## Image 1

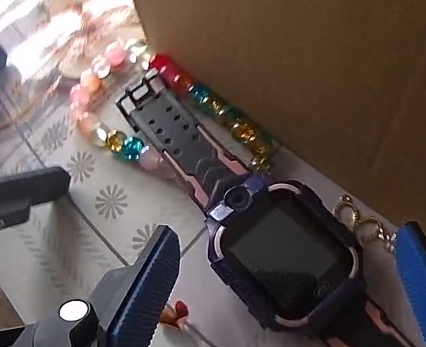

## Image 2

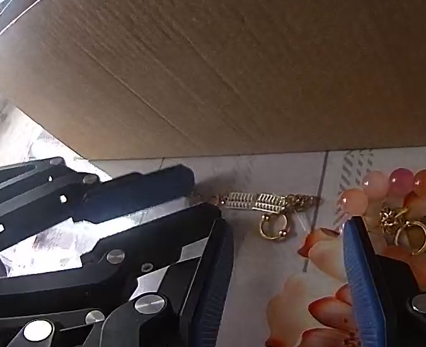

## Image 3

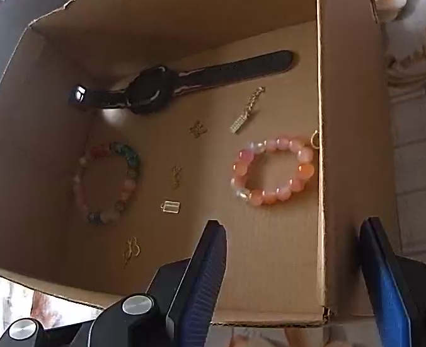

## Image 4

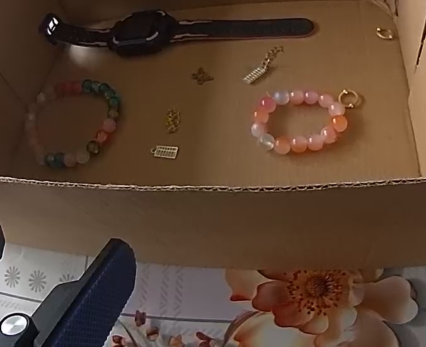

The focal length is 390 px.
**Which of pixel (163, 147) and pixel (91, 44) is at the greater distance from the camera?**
Pixel (91, 44)

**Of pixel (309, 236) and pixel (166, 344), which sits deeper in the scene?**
Pixel (166, 344)

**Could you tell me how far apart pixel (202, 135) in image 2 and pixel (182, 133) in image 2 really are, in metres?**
Approximately 0.01 meters

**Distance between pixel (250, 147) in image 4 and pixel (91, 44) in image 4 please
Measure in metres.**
Approximately 0.18 meters

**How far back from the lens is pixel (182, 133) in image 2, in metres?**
Approximately 0.18 meters

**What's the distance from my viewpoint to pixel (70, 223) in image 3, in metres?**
Approximately 0.36 meters

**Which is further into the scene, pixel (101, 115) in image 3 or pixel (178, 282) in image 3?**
Pixel (101, 115) in image 3

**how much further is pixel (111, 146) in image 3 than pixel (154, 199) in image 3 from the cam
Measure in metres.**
Approximately 0.05 meters

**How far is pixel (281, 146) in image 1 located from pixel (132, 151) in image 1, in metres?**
Approximately 0.07 meters

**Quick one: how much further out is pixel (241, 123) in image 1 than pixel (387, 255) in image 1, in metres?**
Approximately 0.03 meters

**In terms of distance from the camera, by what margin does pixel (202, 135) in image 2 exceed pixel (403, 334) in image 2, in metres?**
Approximately 0.10 meters

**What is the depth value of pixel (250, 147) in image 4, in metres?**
Approximately 0.24 meters

